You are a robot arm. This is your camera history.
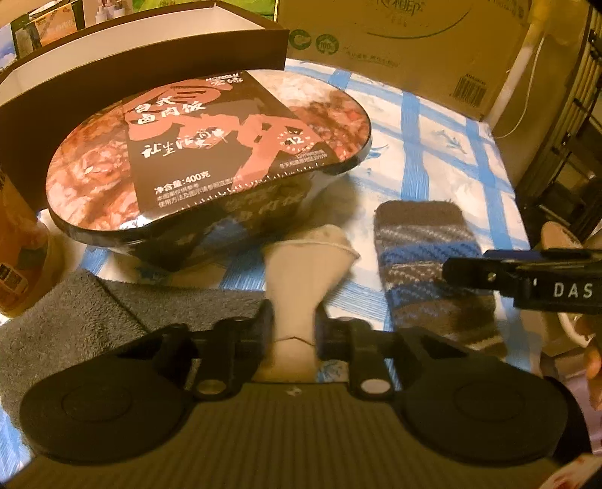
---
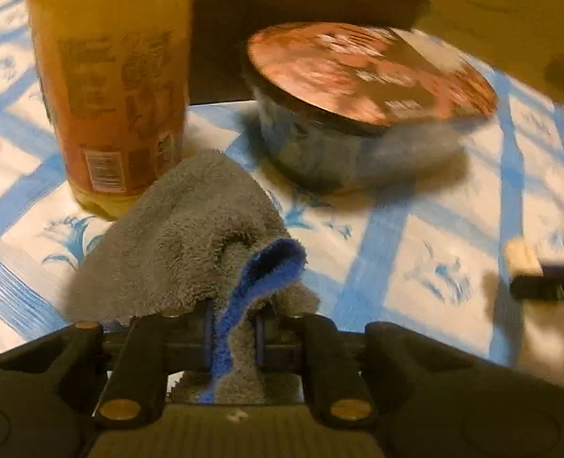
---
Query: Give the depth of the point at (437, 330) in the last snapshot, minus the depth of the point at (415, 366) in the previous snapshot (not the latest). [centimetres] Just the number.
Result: 16.8
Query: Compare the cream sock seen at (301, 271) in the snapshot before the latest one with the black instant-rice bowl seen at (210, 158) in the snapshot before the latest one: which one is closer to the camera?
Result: black instant-rice bowl
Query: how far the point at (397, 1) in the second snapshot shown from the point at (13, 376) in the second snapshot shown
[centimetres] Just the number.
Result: 37.5
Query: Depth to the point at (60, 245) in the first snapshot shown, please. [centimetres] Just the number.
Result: 17.8
